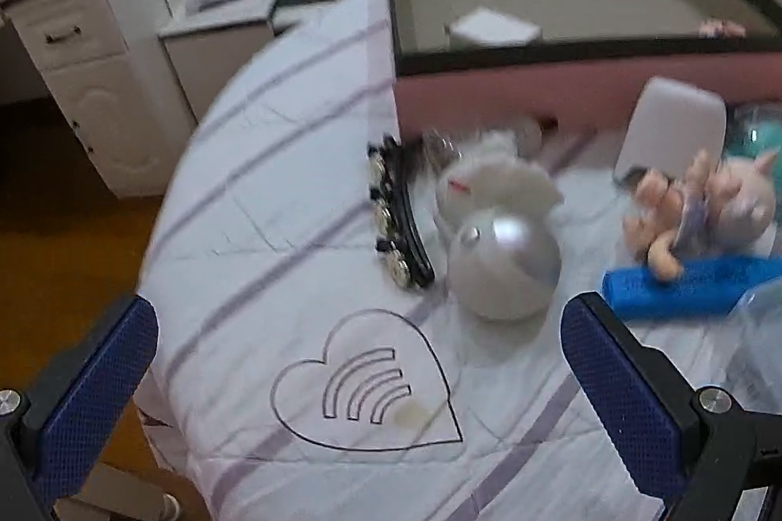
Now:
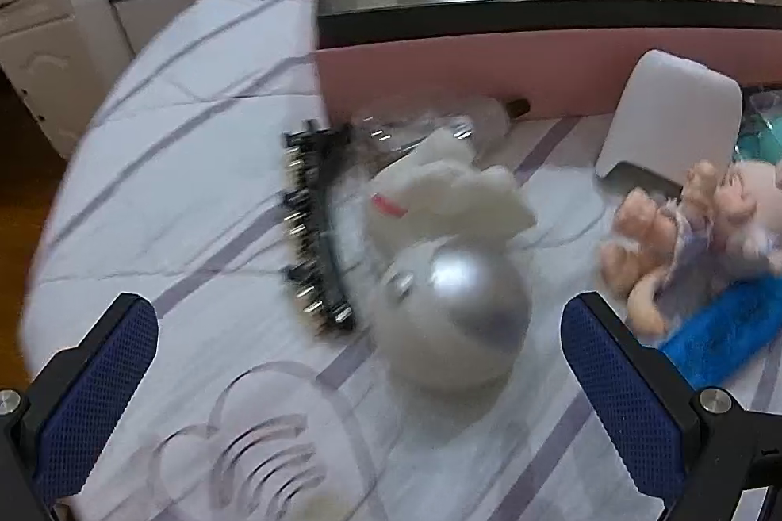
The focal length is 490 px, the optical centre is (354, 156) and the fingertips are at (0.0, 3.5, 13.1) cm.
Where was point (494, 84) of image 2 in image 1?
[530, 107]
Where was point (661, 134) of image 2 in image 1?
[663, 141]
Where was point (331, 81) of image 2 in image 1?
[402, 105]
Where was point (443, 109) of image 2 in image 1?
[491, 126]
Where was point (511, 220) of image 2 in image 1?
[548, 200]
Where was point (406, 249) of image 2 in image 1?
[472, 215]
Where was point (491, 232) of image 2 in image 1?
[534, 208]
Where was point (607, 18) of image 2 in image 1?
[620, 52]
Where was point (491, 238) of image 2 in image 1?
[534, 212]
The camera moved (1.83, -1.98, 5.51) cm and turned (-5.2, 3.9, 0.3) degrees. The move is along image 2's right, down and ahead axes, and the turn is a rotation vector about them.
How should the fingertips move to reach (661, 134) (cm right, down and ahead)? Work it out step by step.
Match in image 1: (663, 141)
Lens distortion: too large to triangulate
Estimated depth ≈ 15.3 cm
Right of the camera ≈ 11.2 cm
Down from the camera ≈ -0.8 cm
Offset = (right, down, depth) - fingertips = (11.2, -0.8, 15.3) - (0.0, 3.5, 13.1) = (11.2, -4.3, 2.2) cm
Between the fingers? no
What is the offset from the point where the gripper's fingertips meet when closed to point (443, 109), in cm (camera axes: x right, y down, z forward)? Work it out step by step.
Match in image 1: (491, 126)
Lens distortion: small
With the camera's turn undone = (491, 126) rotated by (5.2, -3.9, -0.3) degrees = (457, 81)
Parallax in y = 81 - 109 = -28 px
Pixels from centre = 81 - 156 = -75 px
Depth = (focal length * move down - pixels from centre * move ahead) / parallax = (490 * (-1.98) - (-75) * 5.51) / (-28) = (-970.2 - (-413.25)) / (-28) = -556.95 / (-28) = 19.9 cm
Right of the camera = (x - centre x) * depth / focal length = (443 - 354) * 19.9 / 490 = 3.6 cm
Down from the camera = (y - centre y) * depth / focal length = (109 - 156) * 19.9 / 490 = -1.9 cm
Offset = (right, down, depth) - fingertips = (3.6, -1.9, 19.9) - (0.0, 3.5, 13.1) = (3.6, -5.4, 6.8) cm
Between the fingers? no
